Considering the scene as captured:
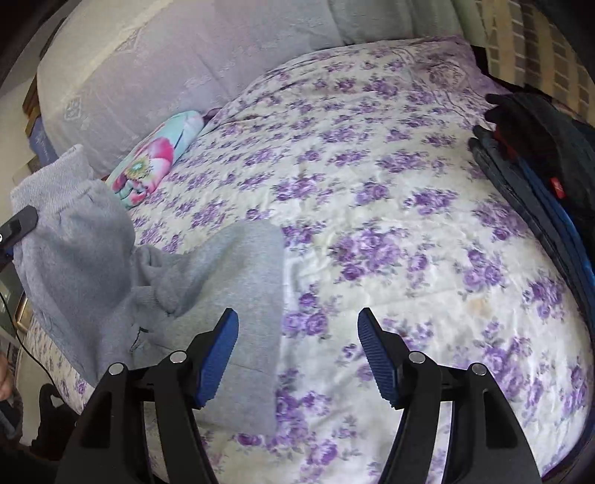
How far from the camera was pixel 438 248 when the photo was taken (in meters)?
0.182

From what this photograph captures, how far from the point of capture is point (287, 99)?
56.7cm

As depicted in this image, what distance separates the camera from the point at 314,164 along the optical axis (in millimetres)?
346

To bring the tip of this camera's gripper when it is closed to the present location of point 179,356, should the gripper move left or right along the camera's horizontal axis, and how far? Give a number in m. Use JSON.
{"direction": "left", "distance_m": 0.046}

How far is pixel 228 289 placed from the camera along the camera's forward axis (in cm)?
16.6

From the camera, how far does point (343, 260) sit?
215 mm

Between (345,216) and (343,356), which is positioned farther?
(345,216)

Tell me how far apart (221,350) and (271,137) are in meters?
0.515

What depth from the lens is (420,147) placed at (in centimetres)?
29.0

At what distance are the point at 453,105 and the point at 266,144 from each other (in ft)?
1.453

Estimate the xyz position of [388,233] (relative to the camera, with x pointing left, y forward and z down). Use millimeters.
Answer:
(-88, 214, -21)

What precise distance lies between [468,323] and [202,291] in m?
0.220

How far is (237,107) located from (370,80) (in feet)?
1.396

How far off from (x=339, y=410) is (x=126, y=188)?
717mm

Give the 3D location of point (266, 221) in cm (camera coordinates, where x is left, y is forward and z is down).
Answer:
(3.0, 20.8, -3.0)

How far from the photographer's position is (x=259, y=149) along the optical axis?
0.457 metres

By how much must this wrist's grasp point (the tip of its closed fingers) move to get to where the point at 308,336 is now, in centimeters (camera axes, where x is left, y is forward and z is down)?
(-0.7, 5.1, 3.1)

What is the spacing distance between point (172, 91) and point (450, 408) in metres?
1.068

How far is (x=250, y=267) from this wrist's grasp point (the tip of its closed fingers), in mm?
67

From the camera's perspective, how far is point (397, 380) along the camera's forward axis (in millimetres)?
65

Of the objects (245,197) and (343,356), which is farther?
(245,197)

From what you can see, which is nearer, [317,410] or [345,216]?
[317,410]

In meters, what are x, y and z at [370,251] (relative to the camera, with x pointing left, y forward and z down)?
(-0.067, 0.209, -0.002)

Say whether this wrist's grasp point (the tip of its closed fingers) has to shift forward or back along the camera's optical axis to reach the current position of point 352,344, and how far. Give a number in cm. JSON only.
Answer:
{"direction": "forward", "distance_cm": 3.4}

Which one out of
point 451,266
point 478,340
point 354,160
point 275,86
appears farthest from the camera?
point 275,86

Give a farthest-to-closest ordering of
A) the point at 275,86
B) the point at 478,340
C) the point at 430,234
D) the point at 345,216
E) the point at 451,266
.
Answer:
the point at 275,86 > the point at 345,216 > the point at 430,234 > the point at 451,266 > the point at 478,340

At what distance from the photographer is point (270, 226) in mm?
204
